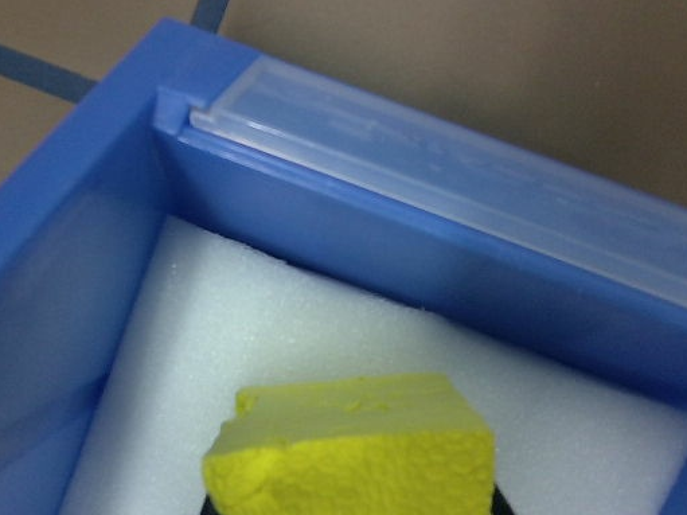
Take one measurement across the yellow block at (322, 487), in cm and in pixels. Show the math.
Actual span ≈ 5.7 cm
Endpoints: (207, 487), (492, 487)
Apparent span = 492 - 207 = 285 px
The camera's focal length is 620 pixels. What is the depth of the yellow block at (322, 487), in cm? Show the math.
Distance = focal length × actual span / apparent span = 620 × 5.7 / 285 = 12.4 cm
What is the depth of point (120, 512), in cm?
19.0
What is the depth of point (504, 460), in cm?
18.4
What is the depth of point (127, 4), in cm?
21.3
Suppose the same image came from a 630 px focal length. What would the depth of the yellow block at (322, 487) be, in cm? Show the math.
Distance = focal length × actual span / apparent span = 630 × 5.7 / 285 = 12.6 cm
